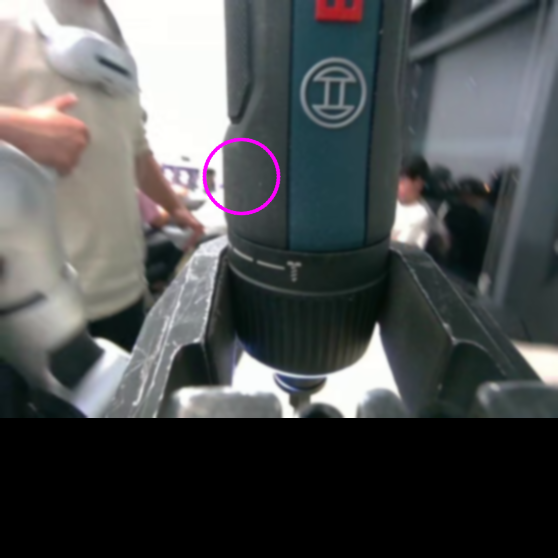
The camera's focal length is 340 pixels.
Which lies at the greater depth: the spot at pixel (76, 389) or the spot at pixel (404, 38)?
spot at pixel (76, 389)
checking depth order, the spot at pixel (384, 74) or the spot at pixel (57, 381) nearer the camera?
spot at pixel (384, 74)
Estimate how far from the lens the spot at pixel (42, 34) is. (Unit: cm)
54.1
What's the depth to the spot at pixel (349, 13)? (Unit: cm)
5.9
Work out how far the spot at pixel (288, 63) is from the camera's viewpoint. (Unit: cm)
6.1
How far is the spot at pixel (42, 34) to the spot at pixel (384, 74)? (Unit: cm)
67.1
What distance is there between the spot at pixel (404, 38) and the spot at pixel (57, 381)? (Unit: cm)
30.4
